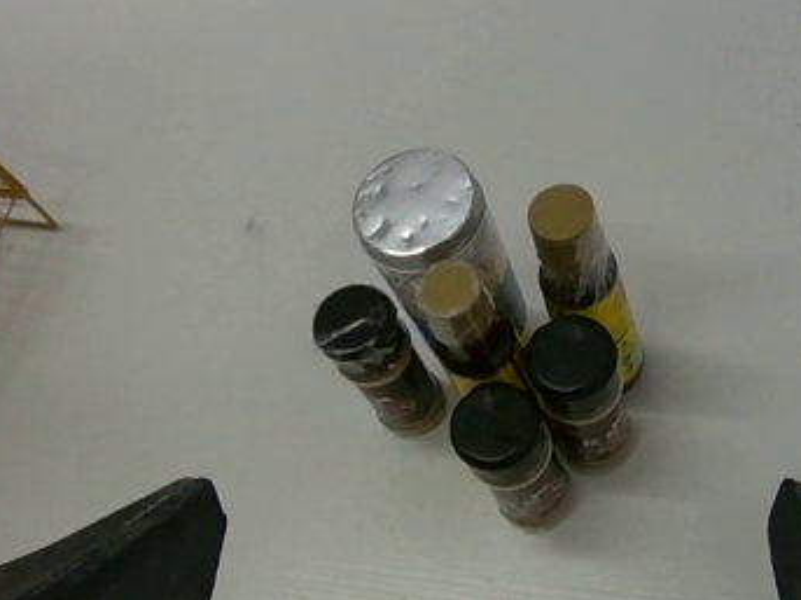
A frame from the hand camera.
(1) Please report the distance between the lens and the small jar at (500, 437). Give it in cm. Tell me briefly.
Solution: 39.4 cm or so.
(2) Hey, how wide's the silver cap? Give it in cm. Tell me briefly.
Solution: Close to 5.6 cm.
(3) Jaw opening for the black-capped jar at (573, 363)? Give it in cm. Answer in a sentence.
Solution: It's about 3.7 cm across.
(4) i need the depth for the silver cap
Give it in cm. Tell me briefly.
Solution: Depth: 40.0 cm.
